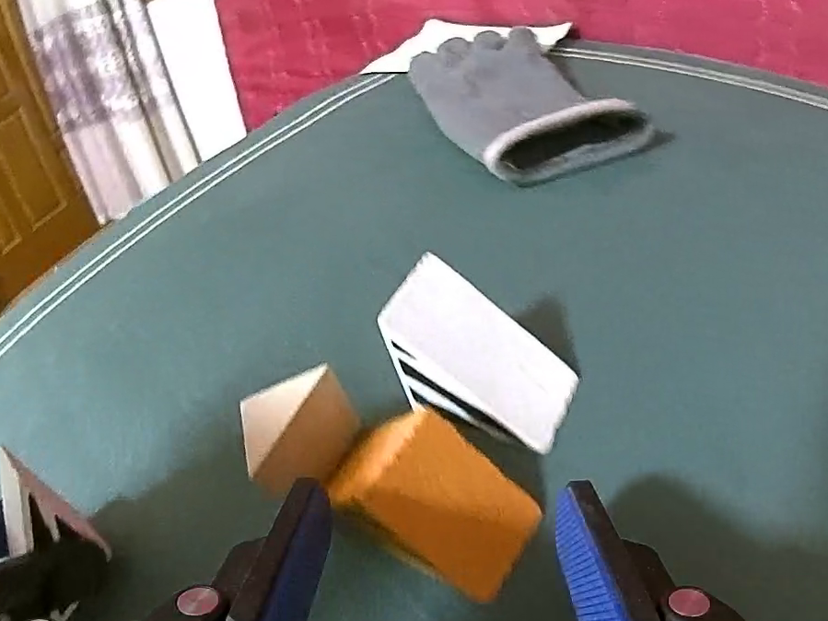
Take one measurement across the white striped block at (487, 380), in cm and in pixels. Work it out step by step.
Physical size ≈ 6.0 cm
Opposite edges: (388, 301), (556, 435)
Size in the image = √((556 - 388)² + (435 - 301)²) = 215 px
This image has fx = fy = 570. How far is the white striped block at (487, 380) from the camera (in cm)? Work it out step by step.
Distance = focal length × physical size / size in the image = 570 × 6.0 / 215 = 15.9 cm
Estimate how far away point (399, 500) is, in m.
0.12
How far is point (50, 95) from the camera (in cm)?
165.7
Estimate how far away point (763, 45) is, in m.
0.31
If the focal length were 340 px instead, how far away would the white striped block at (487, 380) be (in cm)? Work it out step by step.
Distance = focal length × physical size / size in the image = 340 × 6.0 / 215 = 9.5 cm
